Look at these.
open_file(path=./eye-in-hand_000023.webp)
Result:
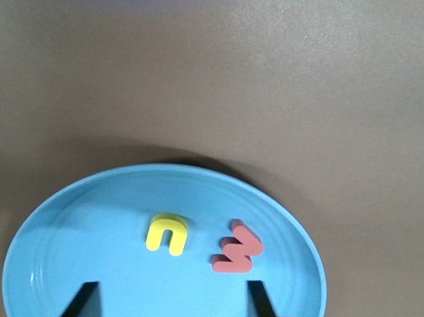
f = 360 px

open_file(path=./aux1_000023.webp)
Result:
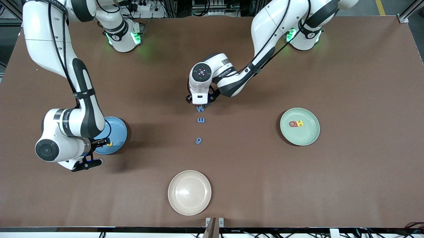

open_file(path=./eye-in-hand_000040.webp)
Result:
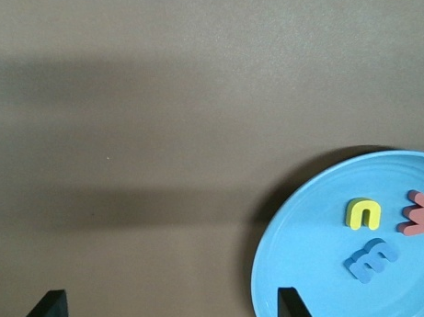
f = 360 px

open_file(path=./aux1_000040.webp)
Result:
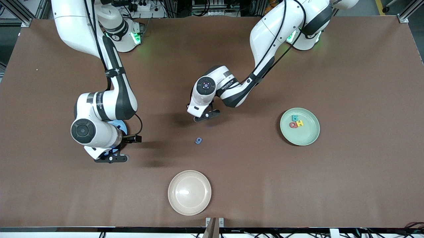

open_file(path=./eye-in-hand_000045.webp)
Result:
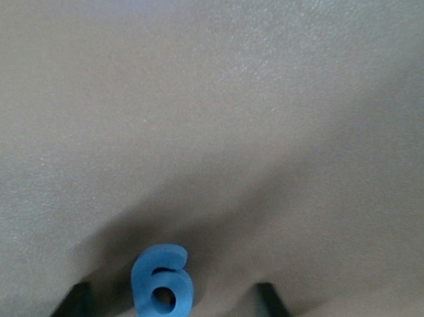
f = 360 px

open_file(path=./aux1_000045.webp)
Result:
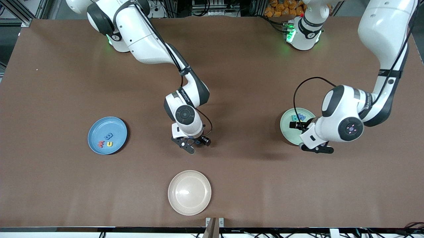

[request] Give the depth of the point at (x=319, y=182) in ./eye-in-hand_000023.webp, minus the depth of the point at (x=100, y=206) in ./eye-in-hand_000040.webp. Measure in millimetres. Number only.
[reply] -52
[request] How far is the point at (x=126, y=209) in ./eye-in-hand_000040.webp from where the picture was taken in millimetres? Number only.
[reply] 268
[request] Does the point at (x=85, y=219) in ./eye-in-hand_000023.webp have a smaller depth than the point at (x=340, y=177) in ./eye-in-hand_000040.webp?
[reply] yes
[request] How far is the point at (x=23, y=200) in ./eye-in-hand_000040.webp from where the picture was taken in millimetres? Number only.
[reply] 259
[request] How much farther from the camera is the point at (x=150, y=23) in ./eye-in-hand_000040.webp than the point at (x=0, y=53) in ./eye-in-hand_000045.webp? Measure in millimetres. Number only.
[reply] 102
